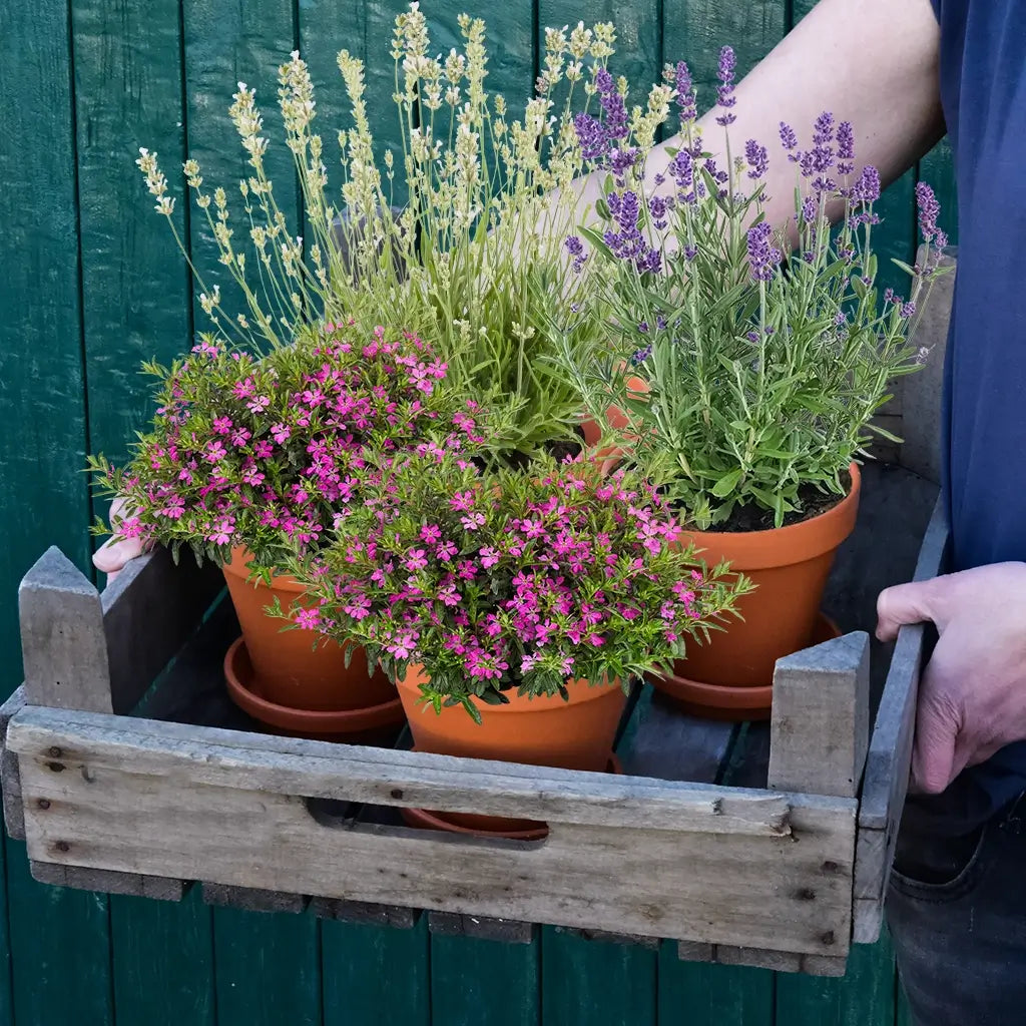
<question>I need the actual distance from the pink flower cluster at (513,574) to the clay plant pot at (761,610), not the on-screen one.</question>
<answer>0.18 m</answer>
<question>Tell me how far into the scene the pink flower cluster at (513,574) sits, measured from the camera.</question>
<answer>1.22 m</answer>
<question>Say the depth of the terracotta saucer at (487,821).</question>
<answer>1.26 m</answer>
<question>Say whether the clay plant pot at (761,610) is located less than 0.9 m from the camera that shot this.</question>
<answer>no</answer>
<question>In terms of distance to the camera, which is greater: pixel (598,0) or pixel (785,547)?</question>
<answer>pixel (598,0)</answer>
<question>Is pixel (758,562) out past 0.7 m from the camera?</question>
<answer>yes</answer>
<question>Is pixel (787,350) in excess of 2.4 m from the lens?</question>
<answer>no</answer>
